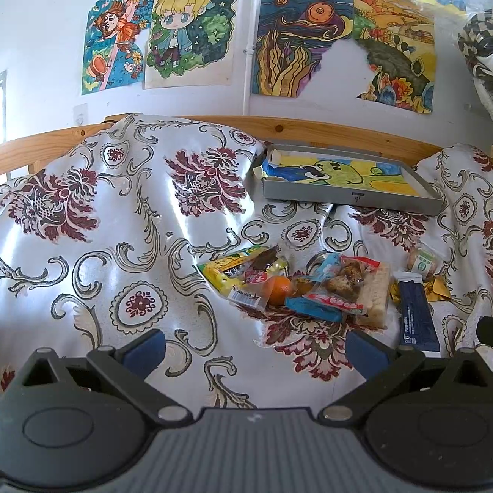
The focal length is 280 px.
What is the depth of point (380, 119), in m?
0.66
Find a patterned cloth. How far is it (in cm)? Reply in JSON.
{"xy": [81, 254], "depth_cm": 28.3}
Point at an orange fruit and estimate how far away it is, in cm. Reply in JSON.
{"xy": [281, 284], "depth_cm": 33.3}
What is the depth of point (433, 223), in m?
0.45
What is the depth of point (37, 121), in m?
0.70
